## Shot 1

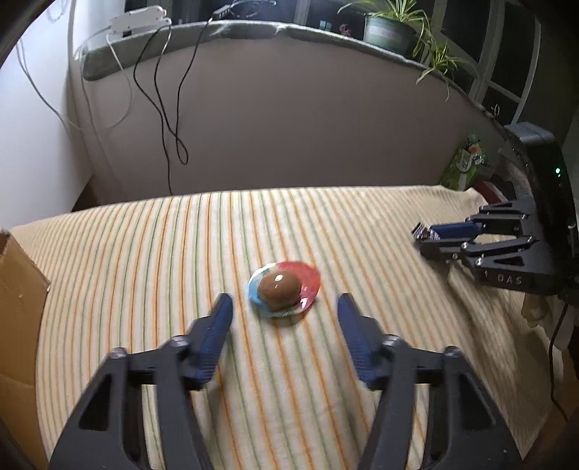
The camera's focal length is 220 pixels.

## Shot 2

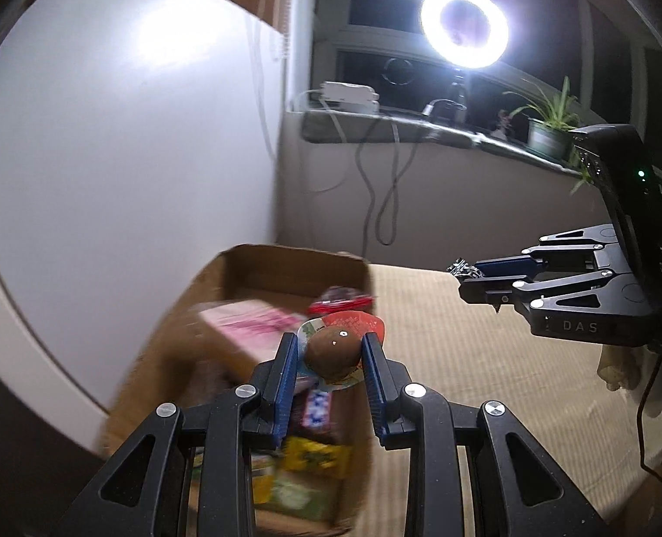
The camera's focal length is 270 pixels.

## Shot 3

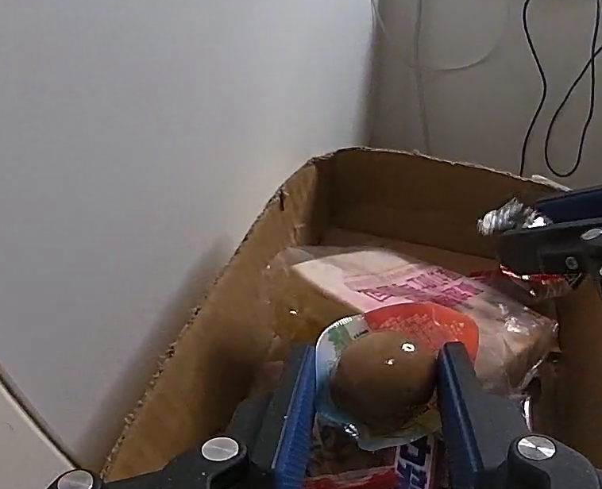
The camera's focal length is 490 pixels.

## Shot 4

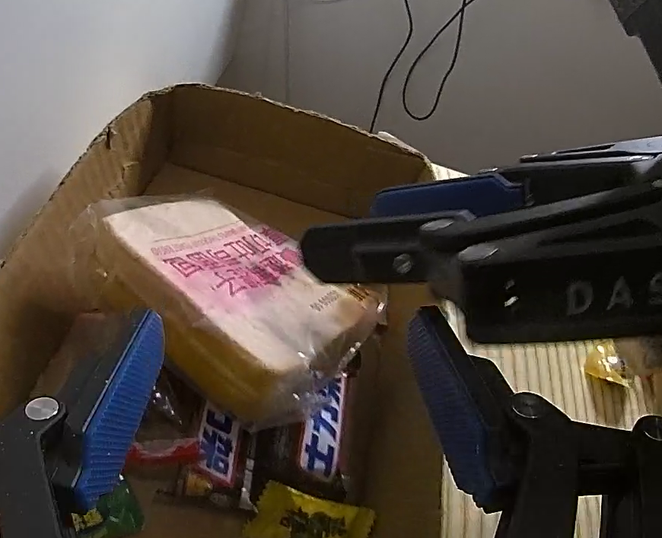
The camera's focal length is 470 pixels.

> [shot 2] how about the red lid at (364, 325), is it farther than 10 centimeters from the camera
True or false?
True
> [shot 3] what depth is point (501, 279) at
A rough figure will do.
22 centimeters or so.
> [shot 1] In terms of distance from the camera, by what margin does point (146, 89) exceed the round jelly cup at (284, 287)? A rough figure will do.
Something like 18 centimeters.
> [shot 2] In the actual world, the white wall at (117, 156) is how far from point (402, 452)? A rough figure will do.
Around 33 centimeters.
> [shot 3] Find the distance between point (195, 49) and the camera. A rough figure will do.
Point (195, 49) sits about 22 centimeters away.
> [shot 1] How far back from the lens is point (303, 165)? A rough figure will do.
I'd estimate 56 centimeters.
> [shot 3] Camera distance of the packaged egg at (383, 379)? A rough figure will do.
Close to 12 centimeters.
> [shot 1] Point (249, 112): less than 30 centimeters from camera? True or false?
False
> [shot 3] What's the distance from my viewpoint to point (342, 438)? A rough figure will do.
Maybe 19 centimeters.
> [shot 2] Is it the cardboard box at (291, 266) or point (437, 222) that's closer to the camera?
Pretty sure it's the cardboard box at (291, 266).
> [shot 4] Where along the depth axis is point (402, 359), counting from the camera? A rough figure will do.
About 22 centimeters from the camera.
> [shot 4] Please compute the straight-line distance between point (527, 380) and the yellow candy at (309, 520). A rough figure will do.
The distance is about 16 centimeters.
